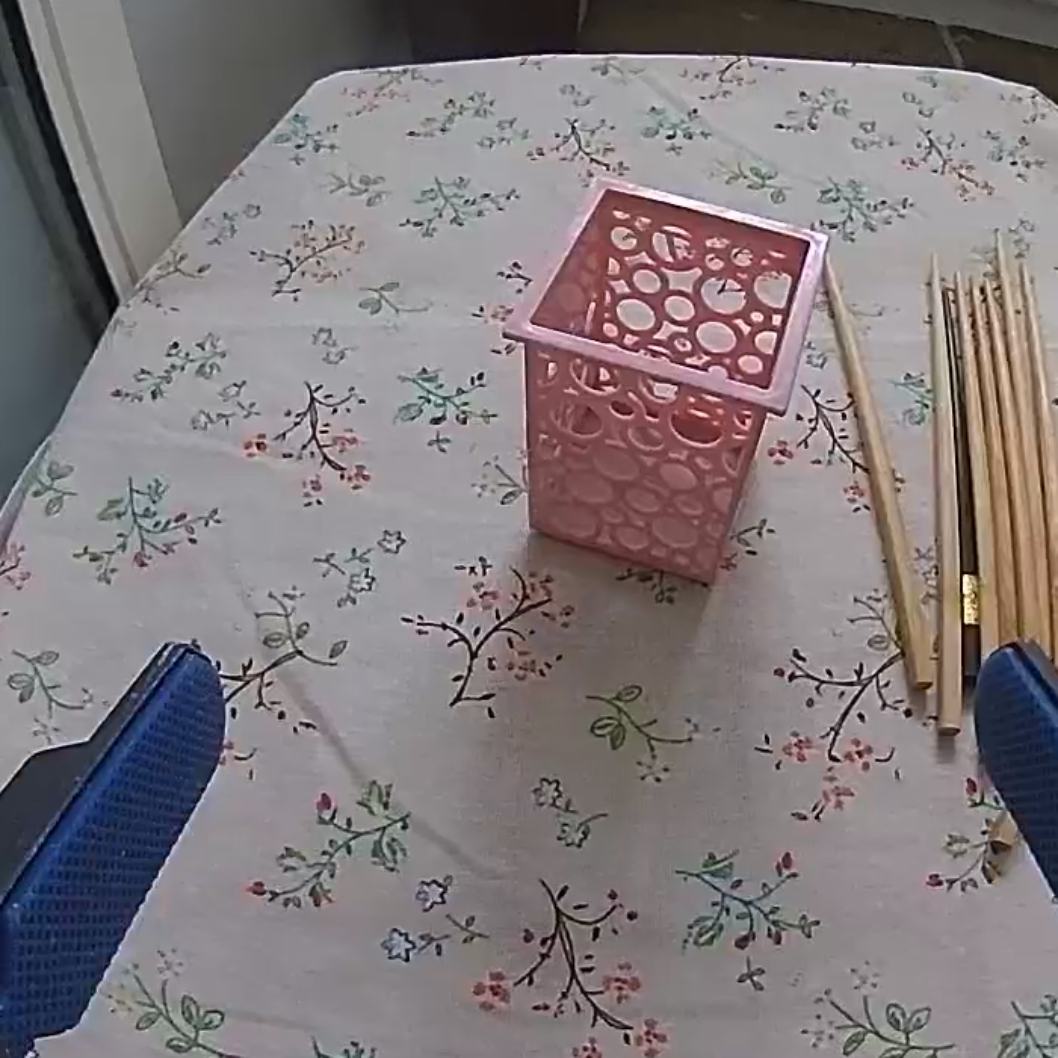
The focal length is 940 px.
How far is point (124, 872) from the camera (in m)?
0.077
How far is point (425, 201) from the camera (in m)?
0.451
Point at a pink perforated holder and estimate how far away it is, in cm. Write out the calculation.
Position in the image: (667, 319)
Opposite edges: (599, 550), (690, 202)
Span in pixels = √((690 − 599)² + (550 − 202)²) = 360 px
True span ≈ 11.8 cm
Distance = focal length × true span / span in pixels = 940 × 11.8 / 360 = 30.8 cm
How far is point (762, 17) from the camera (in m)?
1.161
